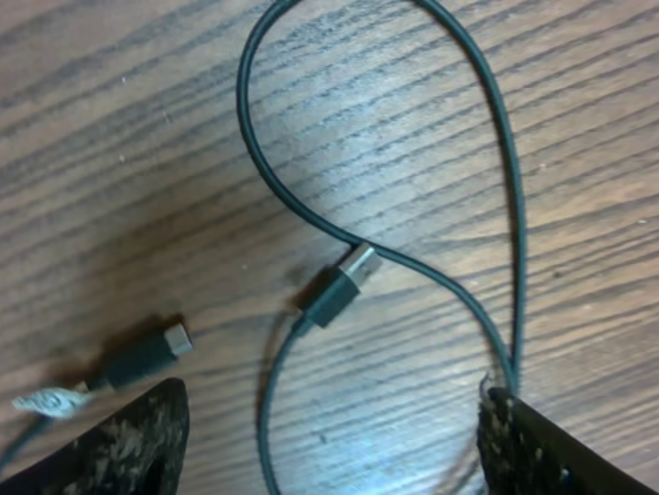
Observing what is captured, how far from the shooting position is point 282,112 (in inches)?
5.68

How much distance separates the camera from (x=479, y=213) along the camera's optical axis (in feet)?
0.512

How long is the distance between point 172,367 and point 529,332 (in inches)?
5.04

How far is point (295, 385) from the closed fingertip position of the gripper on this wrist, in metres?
0.063

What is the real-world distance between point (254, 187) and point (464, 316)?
3.42 inches

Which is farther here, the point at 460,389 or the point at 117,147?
the point at 460,389

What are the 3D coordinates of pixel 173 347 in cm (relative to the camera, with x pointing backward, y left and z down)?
(-14.3, 5.0, 3.2)

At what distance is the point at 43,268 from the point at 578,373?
193 mm

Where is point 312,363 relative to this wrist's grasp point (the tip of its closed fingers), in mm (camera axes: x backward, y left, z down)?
(-60, 7, 6)

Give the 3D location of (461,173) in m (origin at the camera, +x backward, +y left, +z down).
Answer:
(-0.154, -0.046, -0.025)

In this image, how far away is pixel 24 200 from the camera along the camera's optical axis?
138mm

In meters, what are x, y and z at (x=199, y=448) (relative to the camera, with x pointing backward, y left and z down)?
(-0.154, 0.045, 0.069)

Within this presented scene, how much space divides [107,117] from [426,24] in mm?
106

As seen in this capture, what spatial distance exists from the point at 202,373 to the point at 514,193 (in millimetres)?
124

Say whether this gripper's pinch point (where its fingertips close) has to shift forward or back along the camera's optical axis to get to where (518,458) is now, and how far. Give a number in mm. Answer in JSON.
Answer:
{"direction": "back", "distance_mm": 20}

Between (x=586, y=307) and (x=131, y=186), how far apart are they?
167 mm

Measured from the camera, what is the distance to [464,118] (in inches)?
5.96

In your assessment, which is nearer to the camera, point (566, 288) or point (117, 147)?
point (117, 147)

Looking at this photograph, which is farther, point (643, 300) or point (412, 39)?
point (643, 300)

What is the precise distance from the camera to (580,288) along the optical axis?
164mm

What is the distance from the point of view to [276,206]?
0.148 metres

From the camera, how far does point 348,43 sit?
5.67 inches

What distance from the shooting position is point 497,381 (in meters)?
0.165

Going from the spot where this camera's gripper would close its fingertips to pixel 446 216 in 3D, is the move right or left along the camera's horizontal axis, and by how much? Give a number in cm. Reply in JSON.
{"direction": "right", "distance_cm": 4.0}

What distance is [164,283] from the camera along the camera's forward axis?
0.479 feet
